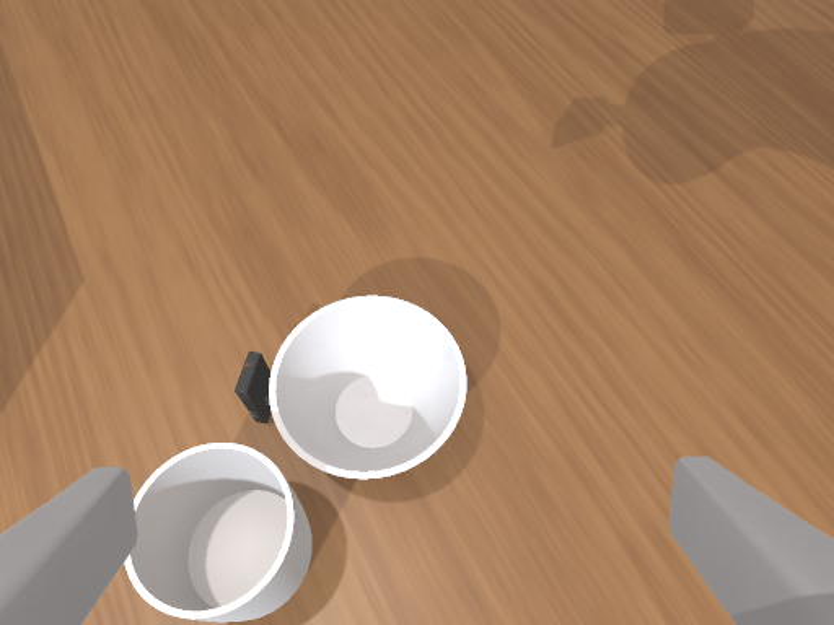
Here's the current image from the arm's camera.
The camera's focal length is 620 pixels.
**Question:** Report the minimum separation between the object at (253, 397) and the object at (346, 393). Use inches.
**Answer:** 0.4

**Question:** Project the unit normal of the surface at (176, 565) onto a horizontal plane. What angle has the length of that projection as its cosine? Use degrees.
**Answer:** 4

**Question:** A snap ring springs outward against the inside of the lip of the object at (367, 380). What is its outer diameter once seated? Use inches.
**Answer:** 4.5

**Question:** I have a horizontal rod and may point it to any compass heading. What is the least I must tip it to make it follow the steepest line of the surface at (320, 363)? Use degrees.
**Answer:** 59

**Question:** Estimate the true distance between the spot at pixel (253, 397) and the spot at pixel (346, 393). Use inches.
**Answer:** 2.8

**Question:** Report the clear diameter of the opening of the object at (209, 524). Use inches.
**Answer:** 3.2

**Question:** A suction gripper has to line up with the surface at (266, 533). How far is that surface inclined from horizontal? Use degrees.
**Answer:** 0

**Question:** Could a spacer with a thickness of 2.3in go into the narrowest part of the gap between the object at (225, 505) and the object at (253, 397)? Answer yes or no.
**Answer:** No.

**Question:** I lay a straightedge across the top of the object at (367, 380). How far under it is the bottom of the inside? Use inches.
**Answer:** 2.1

